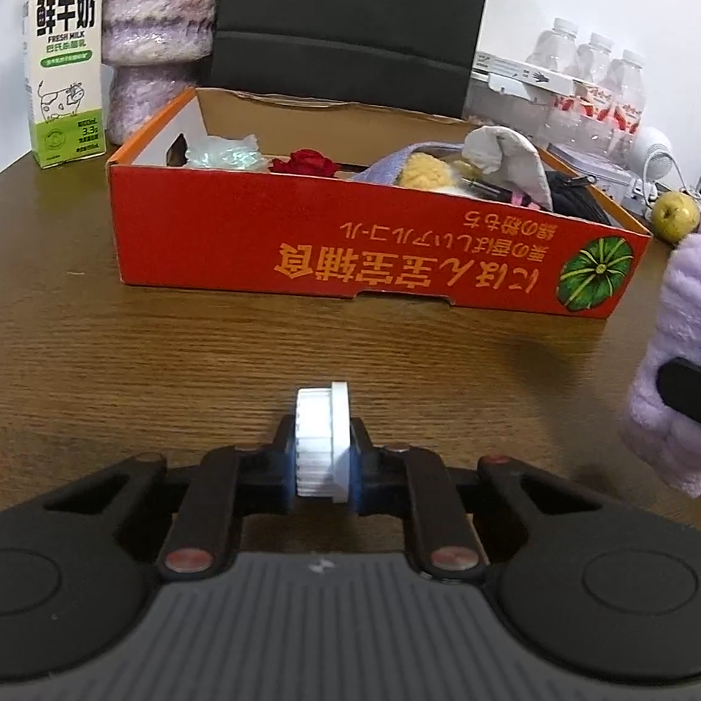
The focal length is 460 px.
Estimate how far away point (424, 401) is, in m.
0.198
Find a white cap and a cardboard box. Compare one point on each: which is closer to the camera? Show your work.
White cap: at (320, 408), depth ≈ 13.6 cm
Cardboard box: at (188, 229), depth ≈ 21.4 cm
Depths: 13.6 < 21.4
Closer: white cap
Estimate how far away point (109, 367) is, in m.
0.187
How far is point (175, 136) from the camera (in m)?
0.296
